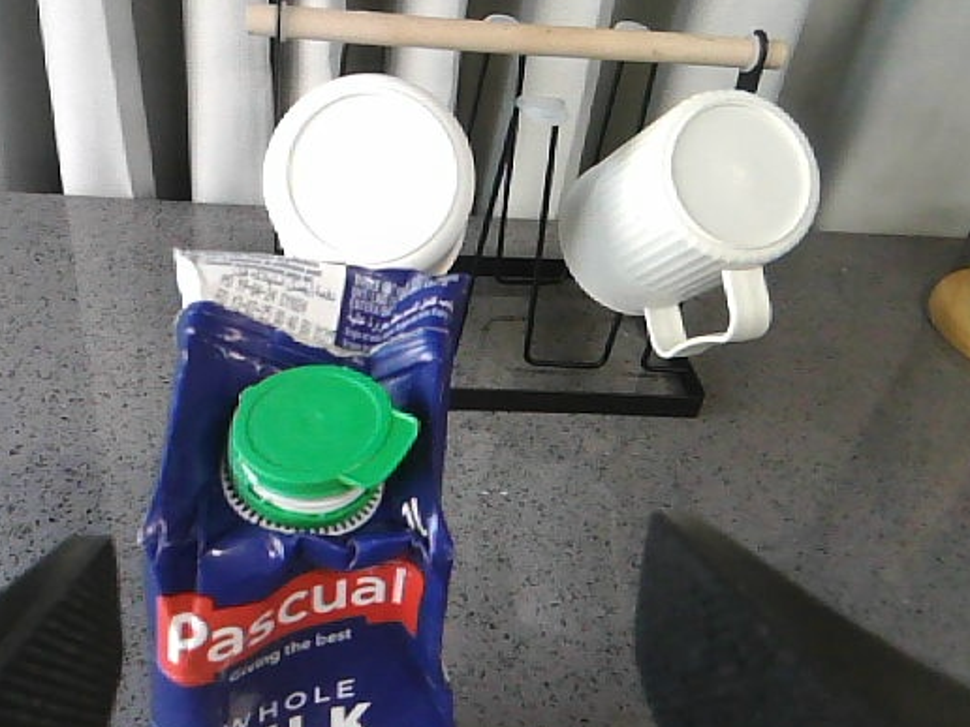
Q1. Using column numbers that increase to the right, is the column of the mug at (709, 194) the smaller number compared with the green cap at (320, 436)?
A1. no

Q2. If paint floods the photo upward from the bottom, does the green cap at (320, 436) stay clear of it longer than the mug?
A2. no

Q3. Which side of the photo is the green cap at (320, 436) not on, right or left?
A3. right

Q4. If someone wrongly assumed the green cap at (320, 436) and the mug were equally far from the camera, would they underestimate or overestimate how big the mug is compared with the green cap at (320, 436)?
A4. underestimate

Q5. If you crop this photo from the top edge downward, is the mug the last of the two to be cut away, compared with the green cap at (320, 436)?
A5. no

